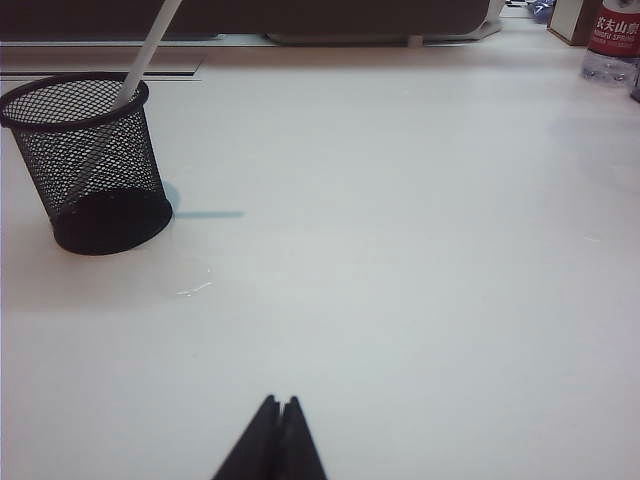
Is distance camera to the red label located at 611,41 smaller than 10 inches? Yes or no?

No.

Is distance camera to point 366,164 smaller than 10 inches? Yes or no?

No.

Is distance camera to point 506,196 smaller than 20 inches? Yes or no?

Yes.

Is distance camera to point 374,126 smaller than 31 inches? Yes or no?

Yes.

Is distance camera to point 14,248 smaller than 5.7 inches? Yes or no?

No.

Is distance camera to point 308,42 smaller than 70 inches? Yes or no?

Yes.

